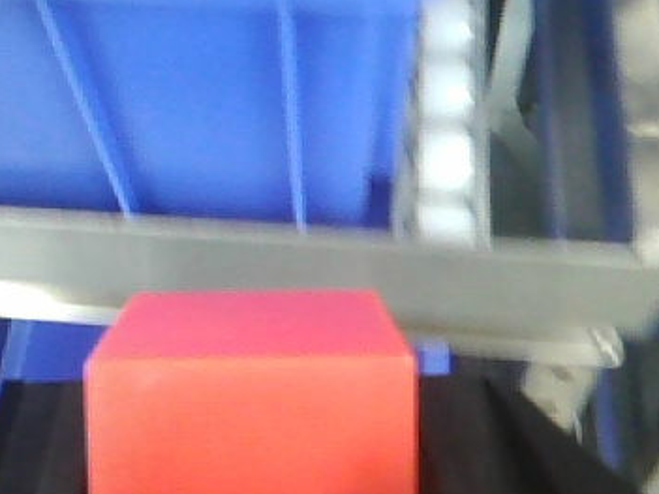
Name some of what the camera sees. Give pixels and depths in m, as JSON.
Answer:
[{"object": "red block", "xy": [254, 476], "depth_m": 0.097}]

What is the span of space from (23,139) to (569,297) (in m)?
0.216

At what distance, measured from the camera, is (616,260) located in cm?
35.7

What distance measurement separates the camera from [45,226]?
13.71 inches

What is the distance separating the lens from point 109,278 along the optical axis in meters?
0.381

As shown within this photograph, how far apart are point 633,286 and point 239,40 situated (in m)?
0.191

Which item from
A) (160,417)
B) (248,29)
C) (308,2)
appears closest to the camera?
(160,417)

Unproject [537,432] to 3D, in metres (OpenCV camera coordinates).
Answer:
(0.021, 0.019, 0.098)

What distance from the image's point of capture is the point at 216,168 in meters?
0.330

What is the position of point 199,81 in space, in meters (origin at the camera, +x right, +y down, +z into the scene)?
(-0.041, -0.052, 0.284)

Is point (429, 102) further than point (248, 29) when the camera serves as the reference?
Yes

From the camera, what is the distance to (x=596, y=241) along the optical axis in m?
0.400

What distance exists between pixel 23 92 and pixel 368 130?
11.4 centimetres

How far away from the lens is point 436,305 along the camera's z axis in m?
0.380

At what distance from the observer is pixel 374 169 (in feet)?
1.184

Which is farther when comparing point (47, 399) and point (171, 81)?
point (171, 81)

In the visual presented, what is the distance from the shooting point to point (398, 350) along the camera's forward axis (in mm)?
96

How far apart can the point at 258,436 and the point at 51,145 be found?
0.246 metres
